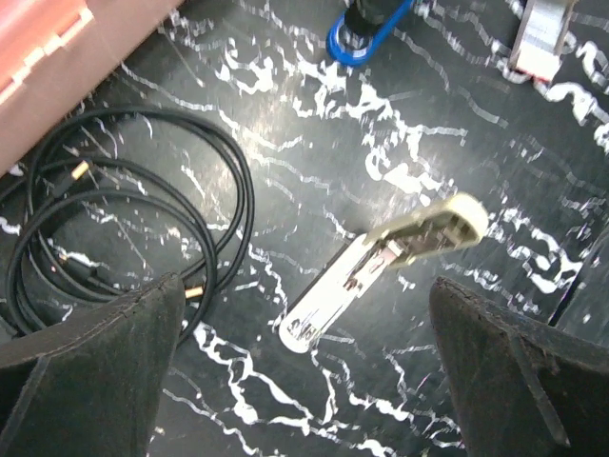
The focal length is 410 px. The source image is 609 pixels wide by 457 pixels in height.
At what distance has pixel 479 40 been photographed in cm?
34.2

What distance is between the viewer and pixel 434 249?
25.0 centimetres

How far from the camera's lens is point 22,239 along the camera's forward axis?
26.8 centimetres

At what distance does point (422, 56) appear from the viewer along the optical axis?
1.098 feet

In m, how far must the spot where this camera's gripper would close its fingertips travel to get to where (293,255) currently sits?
0.170

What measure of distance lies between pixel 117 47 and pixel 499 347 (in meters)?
0.280

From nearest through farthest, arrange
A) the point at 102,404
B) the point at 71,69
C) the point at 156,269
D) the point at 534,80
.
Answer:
the point at 102,404 < the point at 71,69 < the point at 156,269 < the point at 534,80

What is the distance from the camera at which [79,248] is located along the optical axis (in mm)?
295

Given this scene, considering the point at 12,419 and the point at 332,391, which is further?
the point at 332,391

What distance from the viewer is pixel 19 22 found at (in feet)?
0.573

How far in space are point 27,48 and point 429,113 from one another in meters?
0.273

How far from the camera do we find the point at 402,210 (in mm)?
333

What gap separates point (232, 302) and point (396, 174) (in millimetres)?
163

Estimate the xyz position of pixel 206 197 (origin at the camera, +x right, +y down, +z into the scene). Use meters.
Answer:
(-0.073, -0.023, 0.309)

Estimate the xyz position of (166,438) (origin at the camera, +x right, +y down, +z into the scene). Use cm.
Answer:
(-10.3, 15.6, 30.4)

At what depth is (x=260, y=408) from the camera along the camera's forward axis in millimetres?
315

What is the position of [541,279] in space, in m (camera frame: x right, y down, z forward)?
(0.207, 0.044, 0.351)

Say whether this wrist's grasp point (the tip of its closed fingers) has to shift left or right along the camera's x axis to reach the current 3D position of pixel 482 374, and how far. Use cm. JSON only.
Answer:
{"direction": "right", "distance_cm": 4.5}

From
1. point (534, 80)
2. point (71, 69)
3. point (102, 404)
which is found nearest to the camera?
point (102, 404)

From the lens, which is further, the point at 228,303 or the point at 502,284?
the point at 502,284

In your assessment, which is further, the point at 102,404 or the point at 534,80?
the point at 534,80

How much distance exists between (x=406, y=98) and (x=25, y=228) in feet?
0.959

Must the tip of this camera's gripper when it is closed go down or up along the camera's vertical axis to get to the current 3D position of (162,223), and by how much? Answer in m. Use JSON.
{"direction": "up", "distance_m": 0.023}

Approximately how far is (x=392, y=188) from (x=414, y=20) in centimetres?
13.9

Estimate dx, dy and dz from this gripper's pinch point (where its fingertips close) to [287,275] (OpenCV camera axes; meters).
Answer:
(-0.013, 0.017, 0.169)

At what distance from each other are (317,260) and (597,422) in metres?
0.262

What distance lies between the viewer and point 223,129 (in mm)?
311
